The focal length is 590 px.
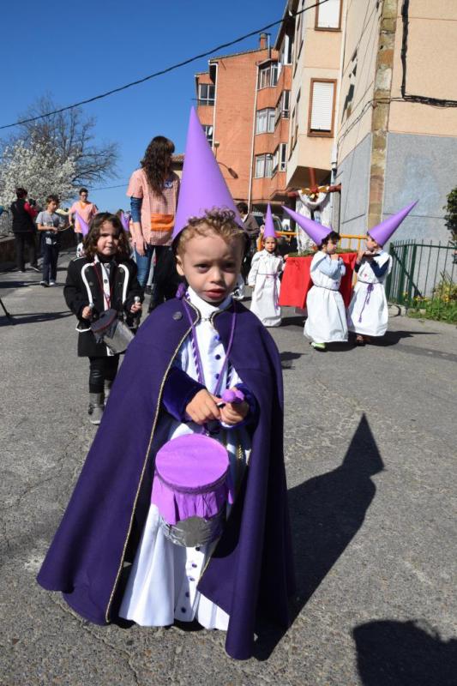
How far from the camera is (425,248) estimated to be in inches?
492

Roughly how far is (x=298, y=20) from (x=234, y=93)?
2116 centimetres

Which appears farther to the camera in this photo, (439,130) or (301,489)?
(439,130)

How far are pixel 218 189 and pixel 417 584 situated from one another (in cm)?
193

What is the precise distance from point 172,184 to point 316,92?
15.6m

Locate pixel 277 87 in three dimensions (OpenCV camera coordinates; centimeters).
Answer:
(298, -1557, 3588)

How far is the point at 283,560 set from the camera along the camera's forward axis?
2.22 meters

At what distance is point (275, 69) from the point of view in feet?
129

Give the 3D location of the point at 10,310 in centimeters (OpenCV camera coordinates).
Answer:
(-363, -54, 979)

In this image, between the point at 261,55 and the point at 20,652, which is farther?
the point at 261,55

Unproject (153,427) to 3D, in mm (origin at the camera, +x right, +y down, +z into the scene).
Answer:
(-252, 286, 1987)

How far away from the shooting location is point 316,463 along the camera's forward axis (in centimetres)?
392

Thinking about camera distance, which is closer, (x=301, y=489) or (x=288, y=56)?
(x=301, y=489)

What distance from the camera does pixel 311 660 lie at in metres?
2.14

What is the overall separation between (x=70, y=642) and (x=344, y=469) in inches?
86.2

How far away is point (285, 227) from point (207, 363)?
23.4 meters

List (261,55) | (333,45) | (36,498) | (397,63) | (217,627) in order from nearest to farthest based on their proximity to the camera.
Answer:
(217,627) < (36,498) < (397,63) < (333,45) < (261,55)

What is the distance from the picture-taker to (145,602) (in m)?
2.15

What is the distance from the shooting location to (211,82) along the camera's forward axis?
46938 millimetres

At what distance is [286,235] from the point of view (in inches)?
593

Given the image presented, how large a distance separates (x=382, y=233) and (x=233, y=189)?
35.7 meters

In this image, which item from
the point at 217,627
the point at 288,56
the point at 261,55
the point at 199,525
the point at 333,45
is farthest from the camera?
the point at 261,55

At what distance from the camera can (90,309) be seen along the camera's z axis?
13.2 ft
